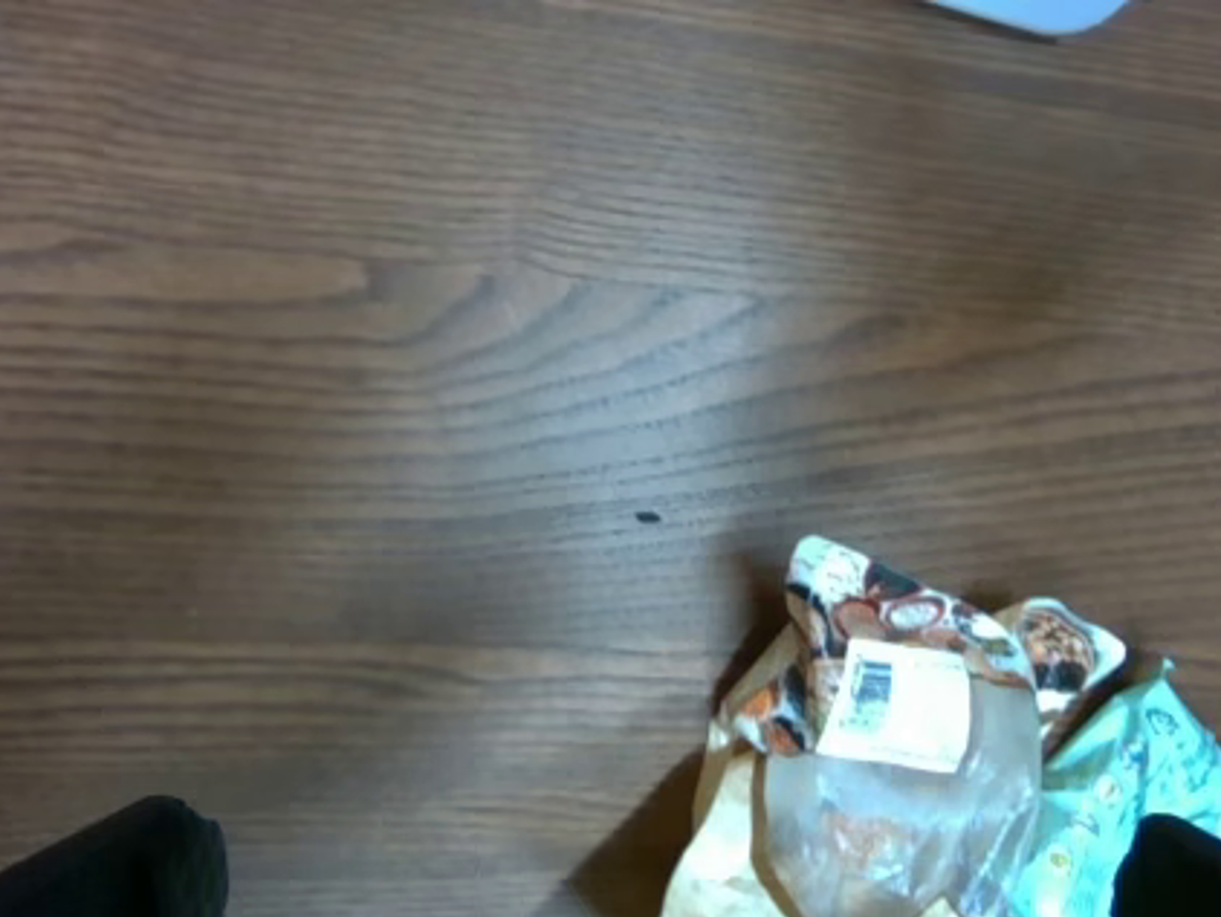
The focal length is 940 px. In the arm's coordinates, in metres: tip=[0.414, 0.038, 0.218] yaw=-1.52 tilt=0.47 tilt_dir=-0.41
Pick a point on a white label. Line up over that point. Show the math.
White label: pixel (901, 718)
Going straight down, the gripper lands at: (508, 600)
Gap right in the picture ~ 0.117 m
Gap up in the picture ~ -0.032 m
Picture right, in the arm's axes = (cos(yaw), sin(yaw)) = (cos(-1.52), sin(-1.52)) = (0.051, -0.999)
Picture up, in the arm's axes = (-sin(yaw), cos(yaw)) = (0.999, 0.051)
Move = gap right * picture right + gap up * picture up = 0.117 * (0.051, -0.999) + (-0.032) * (0.999, 0.051) = (-0.026, -0.119) m
Goal = tip + move = (0.414, 0.038) + (-0.026, -0.119) = (0.388, -0.081) m
Distance to move = sqrt((-0.026)**2 + (-0.119)**2) = 0.122 m
Lined up to begin with (within 0.02 m)? 0.122 >= 0.02, so no
